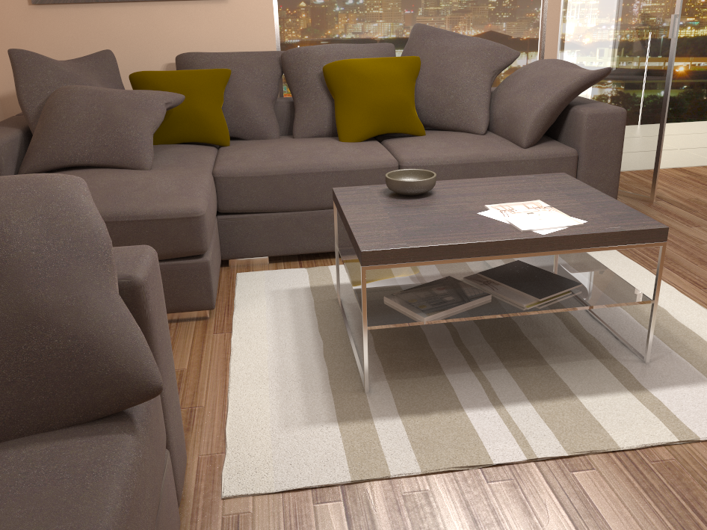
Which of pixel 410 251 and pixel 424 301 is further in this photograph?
pixel 424 301

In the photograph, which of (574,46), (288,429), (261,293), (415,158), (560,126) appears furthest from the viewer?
(574,46)

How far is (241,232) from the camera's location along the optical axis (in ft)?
11.7

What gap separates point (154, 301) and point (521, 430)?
1258 mm

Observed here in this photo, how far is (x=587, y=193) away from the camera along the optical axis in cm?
279

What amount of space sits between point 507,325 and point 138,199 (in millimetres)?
1712

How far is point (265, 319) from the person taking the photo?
9.90 ft

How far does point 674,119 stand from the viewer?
28.8ft

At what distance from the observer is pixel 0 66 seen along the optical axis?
4.44 meters

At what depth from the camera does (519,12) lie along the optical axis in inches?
190

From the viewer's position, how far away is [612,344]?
2.70 m

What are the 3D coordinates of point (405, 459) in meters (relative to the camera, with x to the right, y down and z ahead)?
(0.16, 0.60, 2.06)

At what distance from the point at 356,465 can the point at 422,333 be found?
0.91m

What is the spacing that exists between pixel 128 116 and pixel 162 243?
0.91 metres

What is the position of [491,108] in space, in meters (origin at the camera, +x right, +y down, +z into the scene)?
(0.84, -0.96, 4.03)

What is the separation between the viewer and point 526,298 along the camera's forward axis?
8.17 ft

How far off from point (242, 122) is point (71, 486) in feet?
10.8

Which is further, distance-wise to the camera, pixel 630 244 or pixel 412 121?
pixel 412 121

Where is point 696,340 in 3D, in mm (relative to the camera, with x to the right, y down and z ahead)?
(1406, 309, 2712)

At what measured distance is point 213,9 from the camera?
450 cm

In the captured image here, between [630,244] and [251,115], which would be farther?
[251,115]

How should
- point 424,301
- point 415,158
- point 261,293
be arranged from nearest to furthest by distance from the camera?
point 424,301
point 261,293
point 415,158

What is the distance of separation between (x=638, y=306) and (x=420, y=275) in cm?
106
